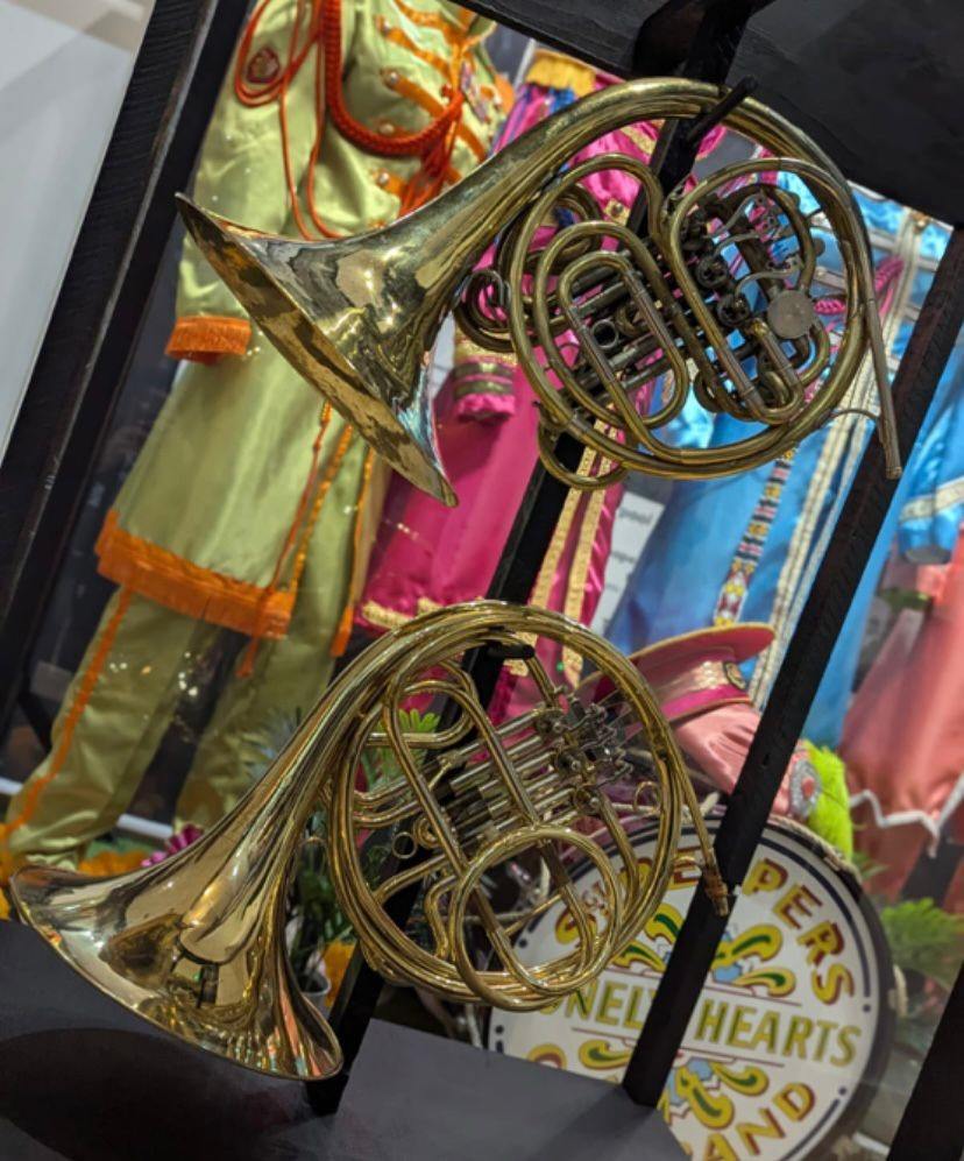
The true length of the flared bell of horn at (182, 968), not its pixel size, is 30.0 cm.
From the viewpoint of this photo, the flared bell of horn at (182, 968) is 169.5 cm away.
